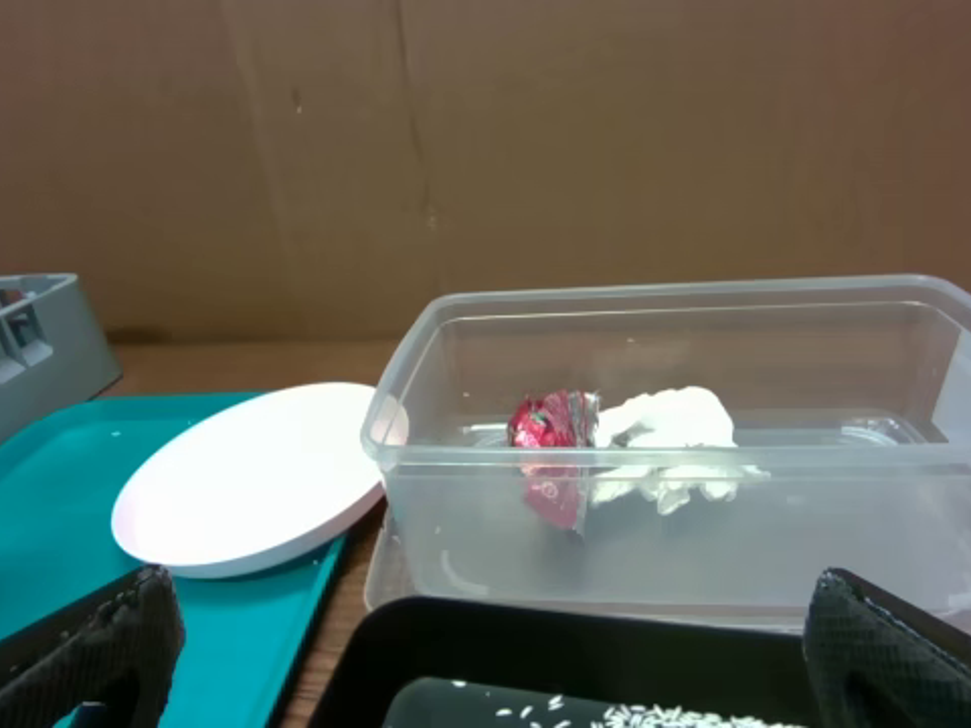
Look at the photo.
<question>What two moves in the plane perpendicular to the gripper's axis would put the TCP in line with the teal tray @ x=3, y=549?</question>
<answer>307 millimetres left and 205 millimetres down</answer>
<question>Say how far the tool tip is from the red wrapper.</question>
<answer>313 millimetres</answer>
